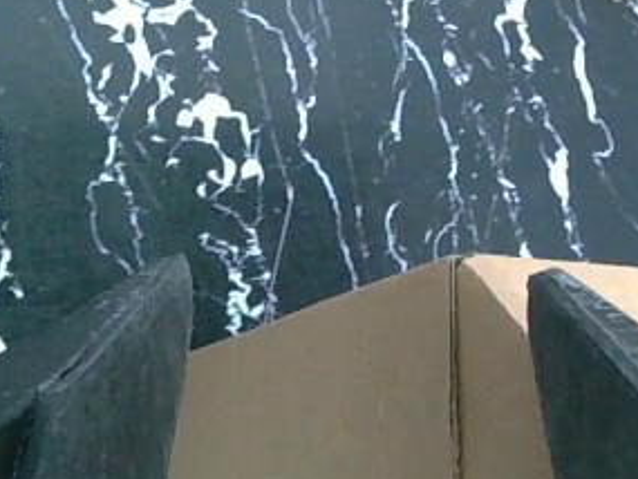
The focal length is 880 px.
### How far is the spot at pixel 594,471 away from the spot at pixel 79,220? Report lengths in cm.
That's roughly 25.8 cm.

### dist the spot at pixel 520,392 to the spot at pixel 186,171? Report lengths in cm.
22.9 cm or so.

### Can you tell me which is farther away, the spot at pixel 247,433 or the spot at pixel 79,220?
The spot at pixel 79,220, I'd say.

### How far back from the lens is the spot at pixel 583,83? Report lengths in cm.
The spot at pixel 583,83 sits about 47.6 cm away.

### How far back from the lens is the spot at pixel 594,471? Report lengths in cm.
About 10.5 cm.

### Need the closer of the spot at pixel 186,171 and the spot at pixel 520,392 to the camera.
The spot at pixel 520,392 is closest.

